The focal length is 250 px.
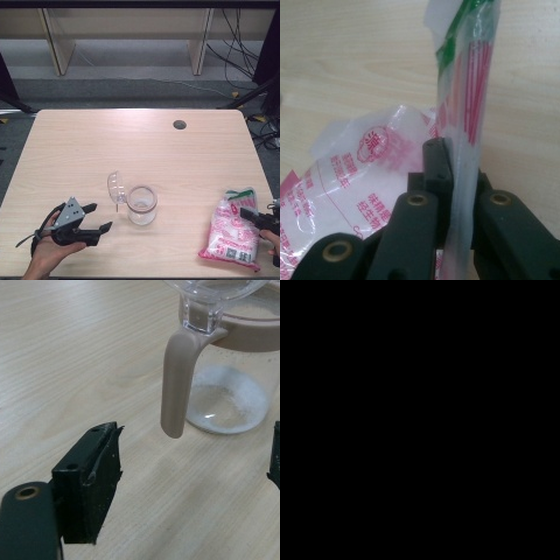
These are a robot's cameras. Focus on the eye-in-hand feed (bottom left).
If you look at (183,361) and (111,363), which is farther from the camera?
(111,363)

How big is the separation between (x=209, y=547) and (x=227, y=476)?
0.157ft

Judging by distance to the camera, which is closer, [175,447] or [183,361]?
[183,361]

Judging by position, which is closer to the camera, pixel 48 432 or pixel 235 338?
pixel 235 338

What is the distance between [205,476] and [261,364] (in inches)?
3.16

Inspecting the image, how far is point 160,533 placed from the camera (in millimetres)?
145

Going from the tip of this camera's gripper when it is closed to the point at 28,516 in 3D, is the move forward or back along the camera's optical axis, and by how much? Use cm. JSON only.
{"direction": "back", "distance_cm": 4.9}

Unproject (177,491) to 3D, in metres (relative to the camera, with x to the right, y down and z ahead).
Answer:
(0.025, 0.046, 0.161)

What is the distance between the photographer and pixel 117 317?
324mm

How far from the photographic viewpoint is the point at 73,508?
0.238 feet

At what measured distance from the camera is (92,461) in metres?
0.077

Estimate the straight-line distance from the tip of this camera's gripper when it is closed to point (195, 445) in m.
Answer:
0.077

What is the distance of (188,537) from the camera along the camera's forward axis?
142mm

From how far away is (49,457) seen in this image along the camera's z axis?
0.187 metres

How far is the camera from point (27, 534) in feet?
0.185

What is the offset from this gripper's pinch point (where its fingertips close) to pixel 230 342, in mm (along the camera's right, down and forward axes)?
(23, -49, 19)

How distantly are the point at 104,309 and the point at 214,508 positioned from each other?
11.41 inches

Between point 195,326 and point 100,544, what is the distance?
0.127 metres

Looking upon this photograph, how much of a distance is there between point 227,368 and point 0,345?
0.248m

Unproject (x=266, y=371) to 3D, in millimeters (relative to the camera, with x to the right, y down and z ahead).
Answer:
(77, -30, 145)

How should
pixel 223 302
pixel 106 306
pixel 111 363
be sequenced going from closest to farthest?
pixel 223 302, pixel 111 363, pixel 106 306

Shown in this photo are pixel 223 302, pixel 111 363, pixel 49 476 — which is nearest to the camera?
pixel 223 302

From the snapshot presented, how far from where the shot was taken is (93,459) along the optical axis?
7.9 centimetres

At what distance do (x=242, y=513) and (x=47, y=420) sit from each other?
0.159 meters

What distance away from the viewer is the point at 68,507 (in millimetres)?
73

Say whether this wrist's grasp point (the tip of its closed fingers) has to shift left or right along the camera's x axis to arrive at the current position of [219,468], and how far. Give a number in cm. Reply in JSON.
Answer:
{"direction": "right", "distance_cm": 3.0}

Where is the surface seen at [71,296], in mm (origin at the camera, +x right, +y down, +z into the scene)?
(-94, -172, 370)
